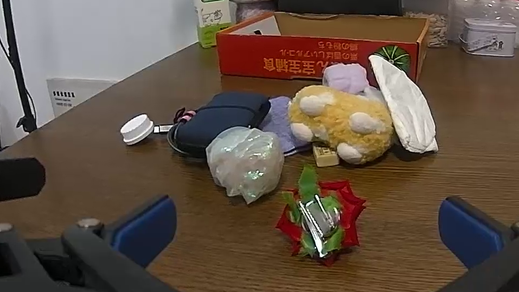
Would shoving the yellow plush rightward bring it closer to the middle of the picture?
no
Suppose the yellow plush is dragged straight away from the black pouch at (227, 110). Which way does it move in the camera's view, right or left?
right
